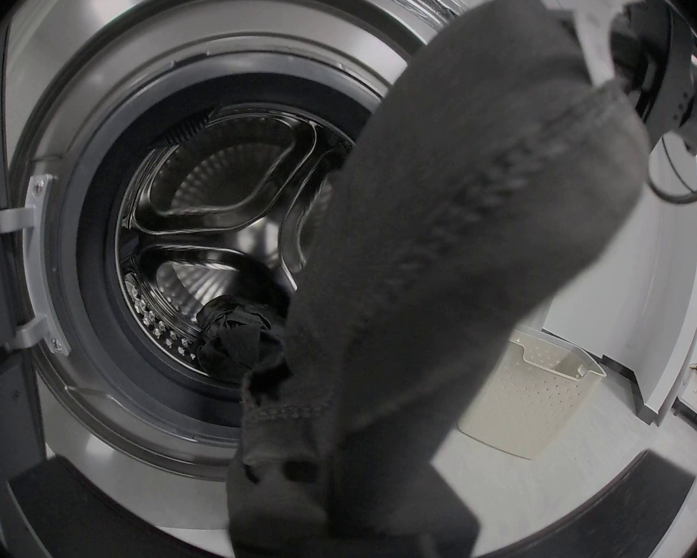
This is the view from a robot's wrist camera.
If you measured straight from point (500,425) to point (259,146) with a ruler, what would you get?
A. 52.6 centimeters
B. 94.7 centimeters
B
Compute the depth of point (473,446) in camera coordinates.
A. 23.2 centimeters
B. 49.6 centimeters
B
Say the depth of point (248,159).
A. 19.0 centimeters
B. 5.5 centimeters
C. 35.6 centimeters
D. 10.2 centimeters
C
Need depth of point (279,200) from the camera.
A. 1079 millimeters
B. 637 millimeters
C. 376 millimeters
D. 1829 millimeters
C
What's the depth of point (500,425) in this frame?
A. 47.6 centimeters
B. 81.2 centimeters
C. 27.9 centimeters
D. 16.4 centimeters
A
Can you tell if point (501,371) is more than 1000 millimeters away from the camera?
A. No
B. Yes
A
